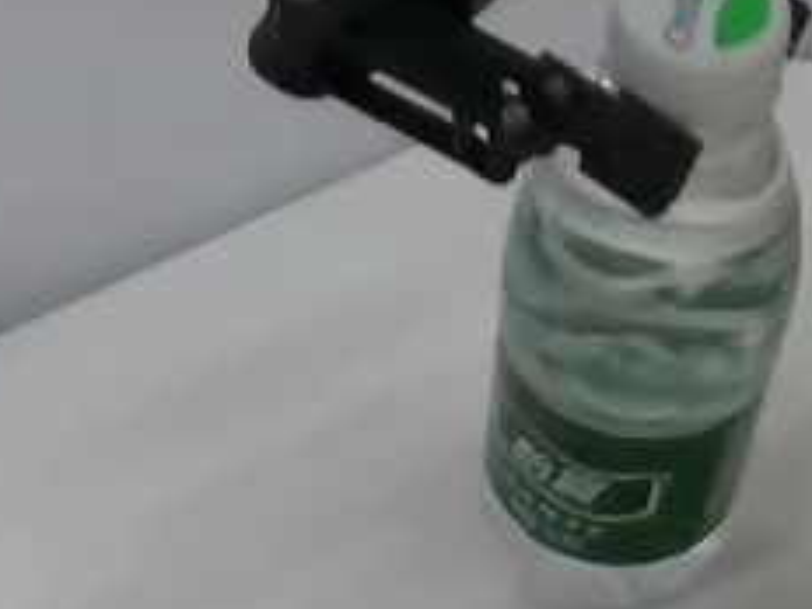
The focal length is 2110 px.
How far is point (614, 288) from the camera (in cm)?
40.3
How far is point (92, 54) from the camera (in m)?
0.863
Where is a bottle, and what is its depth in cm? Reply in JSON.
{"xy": [642, 334], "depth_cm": 41.0}
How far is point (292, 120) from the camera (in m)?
0.910
